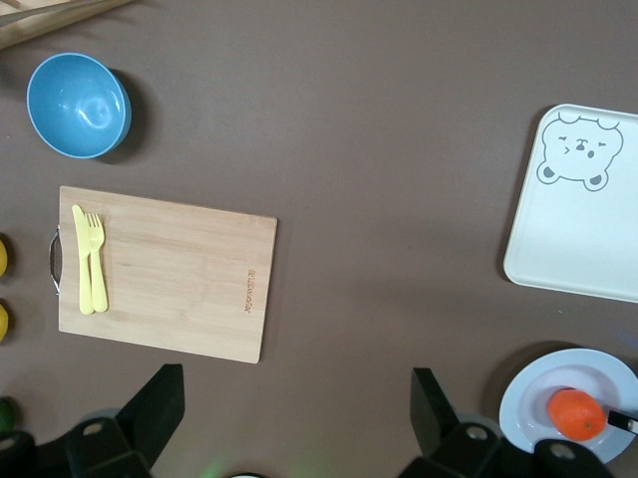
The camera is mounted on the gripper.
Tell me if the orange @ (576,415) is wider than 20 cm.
no
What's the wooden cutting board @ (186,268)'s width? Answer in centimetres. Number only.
32.3
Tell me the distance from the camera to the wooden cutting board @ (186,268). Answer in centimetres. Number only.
59.2
